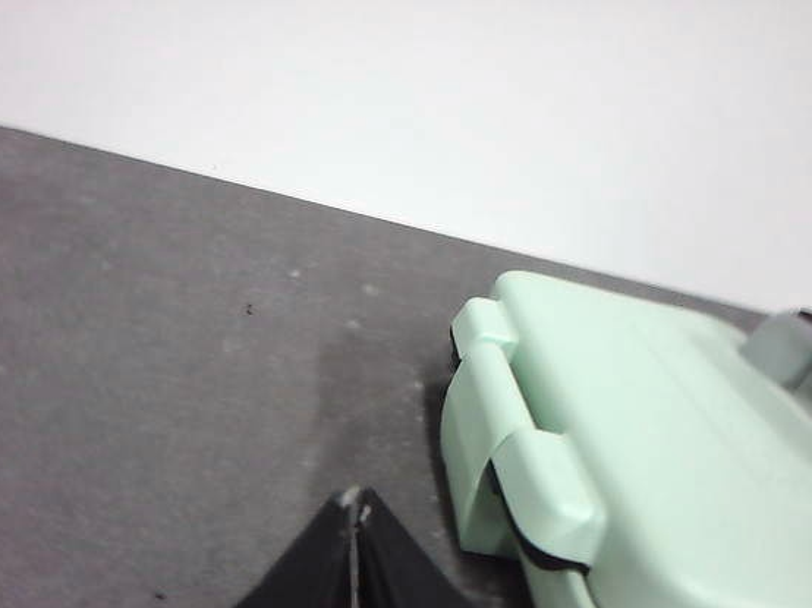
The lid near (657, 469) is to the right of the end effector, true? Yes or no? yes
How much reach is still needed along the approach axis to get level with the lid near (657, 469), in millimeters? roughly 114 mm
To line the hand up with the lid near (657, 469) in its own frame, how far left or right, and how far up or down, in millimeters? right 112 mm and down 58 mm
